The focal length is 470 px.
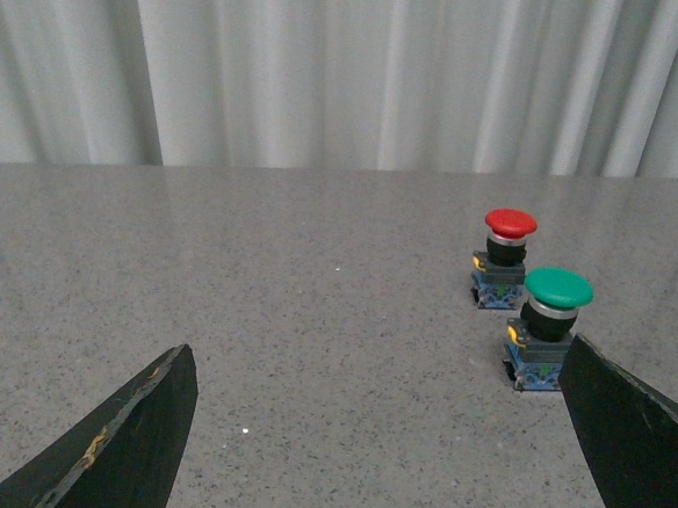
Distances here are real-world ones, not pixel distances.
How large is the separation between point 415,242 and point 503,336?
16.0cm

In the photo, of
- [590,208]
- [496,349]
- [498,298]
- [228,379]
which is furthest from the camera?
[590,208]

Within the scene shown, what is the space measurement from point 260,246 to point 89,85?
1.263 feet

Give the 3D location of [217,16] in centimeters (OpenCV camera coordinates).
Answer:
(-16.6, -32.4, 62.9)

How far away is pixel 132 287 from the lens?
405 millimetres

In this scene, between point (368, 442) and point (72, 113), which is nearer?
point (368, 442)

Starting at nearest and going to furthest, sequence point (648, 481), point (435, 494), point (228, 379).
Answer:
point (648, 481), point (435, 494), point (228, 379)

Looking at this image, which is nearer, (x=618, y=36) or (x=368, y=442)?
(x=368, y=442)

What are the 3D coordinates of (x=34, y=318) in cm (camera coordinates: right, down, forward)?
(-24.4, 5.2, 36.2)

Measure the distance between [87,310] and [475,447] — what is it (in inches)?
12.29

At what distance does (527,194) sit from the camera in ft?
2.051

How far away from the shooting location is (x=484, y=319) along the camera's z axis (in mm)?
372

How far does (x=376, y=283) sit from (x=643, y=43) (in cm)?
52.1

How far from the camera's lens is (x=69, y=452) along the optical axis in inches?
2.59

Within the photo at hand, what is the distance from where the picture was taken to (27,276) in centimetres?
41.9

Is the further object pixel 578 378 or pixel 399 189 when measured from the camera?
pixel 399 189

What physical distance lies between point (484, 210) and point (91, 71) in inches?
22.02

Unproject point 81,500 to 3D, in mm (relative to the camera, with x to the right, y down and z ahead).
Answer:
(-35, 33, 61)

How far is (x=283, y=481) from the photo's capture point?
0.242 m

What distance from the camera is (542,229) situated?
0.526m

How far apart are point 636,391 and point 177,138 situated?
695 mm

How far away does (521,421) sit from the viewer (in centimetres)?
28.1

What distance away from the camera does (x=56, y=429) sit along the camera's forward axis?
0.267 m
